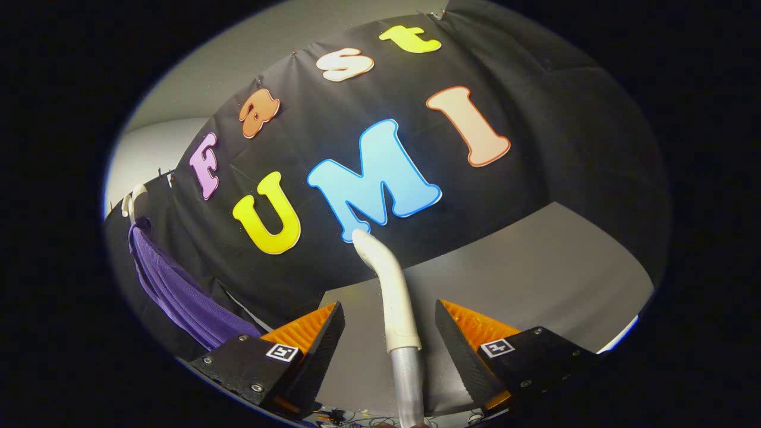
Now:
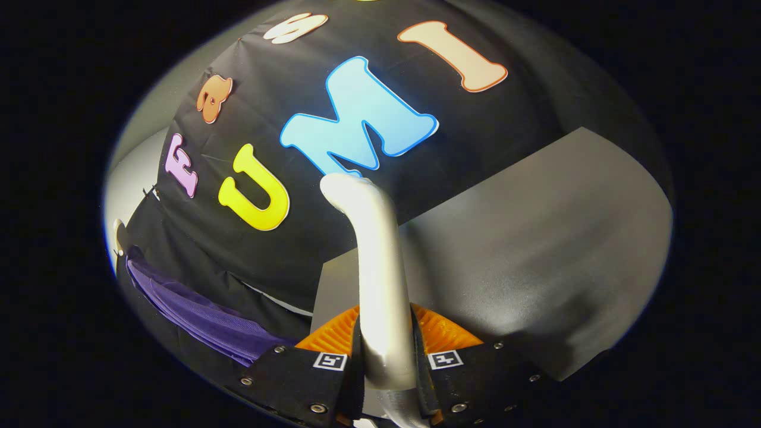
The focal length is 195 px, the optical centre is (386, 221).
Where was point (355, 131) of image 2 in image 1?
[373, 188]
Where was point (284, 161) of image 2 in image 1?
[305, 198]
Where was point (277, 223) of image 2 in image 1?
[282, 250]
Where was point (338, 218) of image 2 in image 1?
[338, 258]
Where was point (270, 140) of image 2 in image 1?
[298, 176]
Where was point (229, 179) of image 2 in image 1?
[249, 197]
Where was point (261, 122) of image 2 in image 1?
[294, 156]
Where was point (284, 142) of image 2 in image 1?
[310, 182]
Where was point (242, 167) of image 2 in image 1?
[266, 191]
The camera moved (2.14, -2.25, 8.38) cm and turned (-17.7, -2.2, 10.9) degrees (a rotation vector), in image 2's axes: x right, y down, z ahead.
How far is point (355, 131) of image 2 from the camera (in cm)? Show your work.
In image 1: (373, 188)
Lens distortion: too large to triangulate
Depth by eye ~ 43.1 cm
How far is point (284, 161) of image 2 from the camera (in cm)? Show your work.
In image 1: (305, 198)
Lens distortion: too large to triangulate
Depth by eye ~ 49.5 cm
